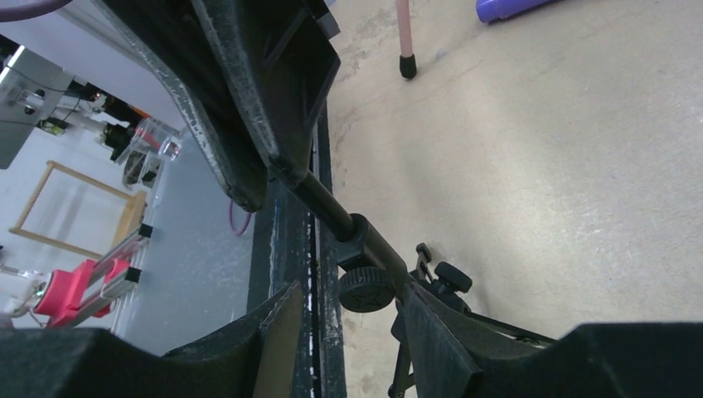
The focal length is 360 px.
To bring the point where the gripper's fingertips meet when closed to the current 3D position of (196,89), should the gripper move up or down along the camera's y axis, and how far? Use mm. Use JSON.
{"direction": "up", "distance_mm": 68}

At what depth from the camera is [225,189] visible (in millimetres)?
101

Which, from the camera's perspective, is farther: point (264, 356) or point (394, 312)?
point (394, 312)

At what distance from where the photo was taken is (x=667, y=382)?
30 millimetres

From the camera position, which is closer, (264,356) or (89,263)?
(264,356)

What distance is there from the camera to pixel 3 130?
101.6 cm

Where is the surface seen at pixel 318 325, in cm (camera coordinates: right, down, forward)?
(-4.1, 12.7, 37.5)

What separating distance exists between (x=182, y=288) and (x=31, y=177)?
2.535 meters

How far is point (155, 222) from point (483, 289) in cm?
79.6

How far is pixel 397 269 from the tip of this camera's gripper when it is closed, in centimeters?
2.4

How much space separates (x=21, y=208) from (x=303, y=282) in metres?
2.756

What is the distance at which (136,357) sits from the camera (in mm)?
39

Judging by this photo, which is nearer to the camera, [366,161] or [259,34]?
[259,34]

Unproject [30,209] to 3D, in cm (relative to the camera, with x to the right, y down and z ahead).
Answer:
(-209.7, 3.9, 227.5)

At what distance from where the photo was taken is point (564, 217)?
25.6cm

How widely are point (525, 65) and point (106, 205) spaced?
306.3 cm

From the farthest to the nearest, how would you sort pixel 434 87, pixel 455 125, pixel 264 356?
pixel 434 87, pixel 455 125, pixel 264 356

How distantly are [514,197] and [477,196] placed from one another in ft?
0.106

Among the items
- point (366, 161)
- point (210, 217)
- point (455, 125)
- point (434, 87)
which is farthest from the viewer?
point (210, 217)

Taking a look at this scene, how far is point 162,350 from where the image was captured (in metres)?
0.565

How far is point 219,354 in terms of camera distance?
0.068 meters

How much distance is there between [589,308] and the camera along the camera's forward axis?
0.738ft

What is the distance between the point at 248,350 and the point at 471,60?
0.385 metres

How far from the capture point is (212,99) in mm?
102

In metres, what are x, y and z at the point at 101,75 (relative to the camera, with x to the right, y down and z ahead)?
(-0.637, -0.316, 0.883)

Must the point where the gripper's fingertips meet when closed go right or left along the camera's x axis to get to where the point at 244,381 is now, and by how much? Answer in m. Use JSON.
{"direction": "left", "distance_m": 0.018}

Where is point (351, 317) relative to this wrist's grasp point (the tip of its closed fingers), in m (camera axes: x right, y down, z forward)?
(-0.004, 0.075, 0.203)
